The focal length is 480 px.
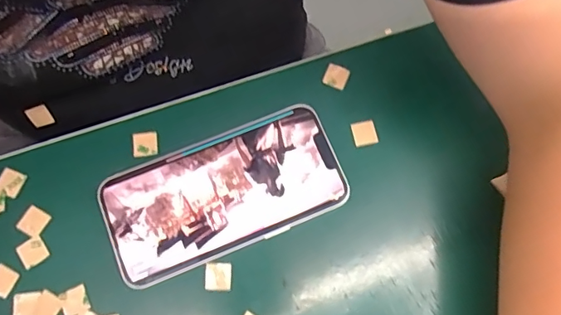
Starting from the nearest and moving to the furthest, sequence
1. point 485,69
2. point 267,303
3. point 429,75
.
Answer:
point 485,69, point 267,303, point 429,75

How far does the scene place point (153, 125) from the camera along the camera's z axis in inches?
12.64

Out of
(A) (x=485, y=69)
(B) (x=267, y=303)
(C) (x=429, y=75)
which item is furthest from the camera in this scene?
(C) (x=429, y=75)

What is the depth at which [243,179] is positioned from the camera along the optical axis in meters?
0.30

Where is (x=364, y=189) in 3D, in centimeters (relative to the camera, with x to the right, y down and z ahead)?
(5.4, 2.0, 31.0)

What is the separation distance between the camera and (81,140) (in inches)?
12.54

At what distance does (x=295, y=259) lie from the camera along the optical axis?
0.30 metres

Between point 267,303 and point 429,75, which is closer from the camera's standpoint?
point 267,303

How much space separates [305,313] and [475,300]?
4.05 inches

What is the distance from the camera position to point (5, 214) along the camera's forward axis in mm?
305

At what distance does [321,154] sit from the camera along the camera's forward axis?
1.009 feet

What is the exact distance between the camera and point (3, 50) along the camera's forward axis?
0.28 metres

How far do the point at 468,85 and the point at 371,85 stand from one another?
0.209 ft

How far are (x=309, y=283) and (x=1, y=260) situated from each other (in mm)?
187

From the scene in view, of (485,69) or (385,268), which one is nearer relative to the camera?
(485,69)

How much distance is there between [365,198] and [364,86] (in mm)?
77

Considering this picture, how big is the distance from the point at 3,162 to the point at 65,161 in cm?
4.0

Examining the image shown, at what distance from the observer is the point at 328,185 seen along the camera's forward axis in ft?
0.99

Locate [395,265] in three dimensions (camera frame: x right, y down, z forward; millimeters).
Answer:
(71, 67, 298)

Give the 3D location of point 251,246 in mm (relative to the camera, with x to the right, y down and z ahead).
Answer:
(-18, 55, 300)

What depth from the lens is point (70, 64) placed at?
319 mm
